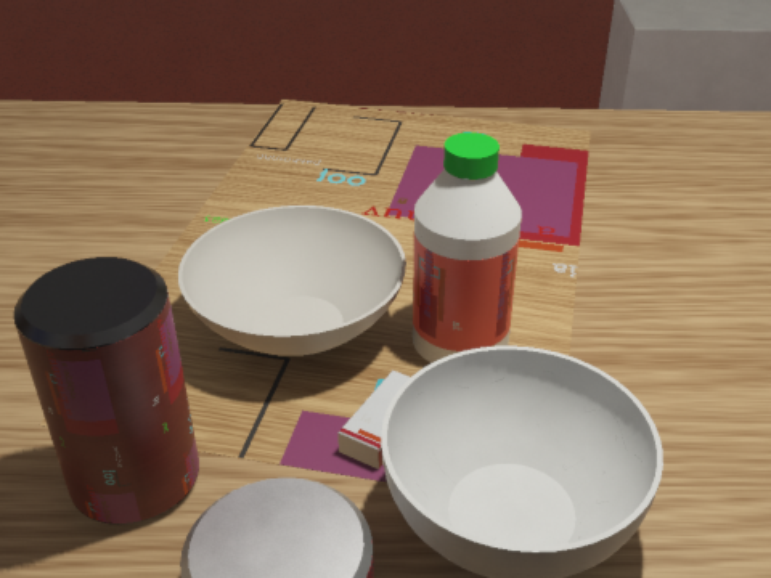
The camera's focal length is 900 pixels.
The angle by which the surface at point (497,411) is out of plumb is 37°.
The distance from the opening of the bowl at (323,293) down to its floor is 46 mm.
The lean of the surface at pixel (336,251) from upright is 41°.
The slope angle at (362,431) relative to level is 1°.
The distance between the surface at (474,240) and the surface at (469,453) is 115 mm.
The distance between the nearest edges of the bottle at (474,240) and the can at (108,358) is 148 mm.
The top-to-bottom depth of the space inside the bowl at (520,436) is 53 mm.
